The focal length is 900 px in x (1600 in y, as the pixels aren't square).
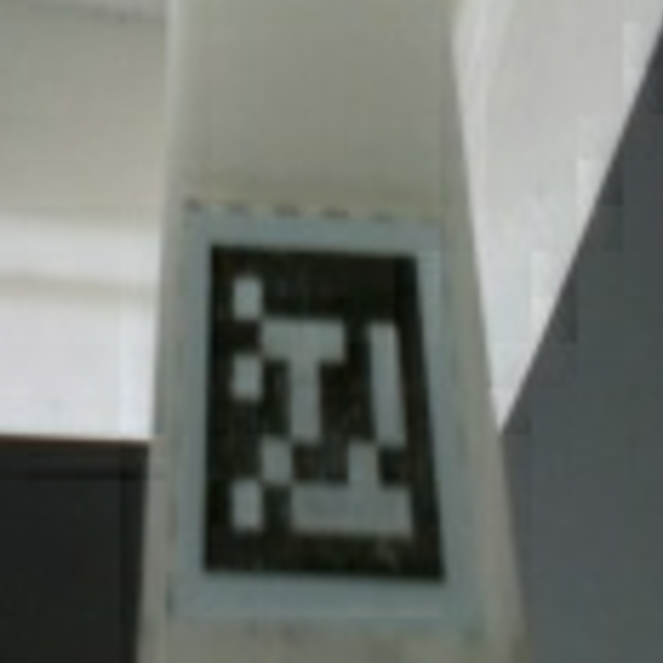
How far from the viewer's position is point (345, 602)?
0.076 m

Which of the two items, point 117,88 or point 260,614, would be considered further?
point 117,88

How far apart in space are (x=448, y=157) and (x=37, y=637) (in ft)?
0.573

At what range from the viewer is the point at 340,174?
0.093 meters

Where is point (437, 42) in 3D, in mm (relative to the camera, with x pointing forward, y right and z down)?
(102, 12, -18)

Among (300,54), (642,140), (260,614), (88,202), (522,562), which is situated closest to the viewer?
(260,614)

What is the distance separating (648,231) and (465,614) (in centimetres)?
12.1

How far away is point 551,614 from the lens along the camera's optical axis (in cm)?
25.6

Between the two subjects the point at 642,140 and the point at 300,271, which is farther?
the point at 642,140

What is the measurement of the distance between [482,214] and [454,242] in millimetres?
41

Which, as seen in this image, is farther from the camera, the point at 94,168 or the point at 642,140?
the point at 642,140

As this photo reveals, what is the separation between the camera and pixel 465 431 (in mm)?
84

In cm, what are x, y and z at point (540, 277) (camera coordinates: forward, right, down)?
(14.0, 3.2, -0.5)

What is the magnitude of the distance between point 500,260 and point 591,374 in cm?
7.6

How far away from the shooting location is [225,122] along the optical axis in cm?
9.4

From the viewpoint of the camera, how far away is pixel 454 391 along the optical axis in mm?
85

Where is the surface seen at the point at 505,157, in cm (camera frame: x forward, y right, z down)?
(12.7, 2.4, -1.4)

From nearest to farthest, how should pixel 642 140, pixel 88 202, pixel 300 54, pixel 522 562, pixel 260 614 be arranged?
pixel 260 614, pixel 300 54, pixel 88 202, pixel 642 140, pixel 522 562

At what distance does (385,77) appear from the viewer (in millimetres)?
99

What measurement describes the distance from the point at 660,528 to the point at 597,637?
3.4cm

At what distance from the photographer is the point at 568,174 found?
130mm

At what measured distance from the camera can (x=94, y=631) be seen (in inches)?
9.29
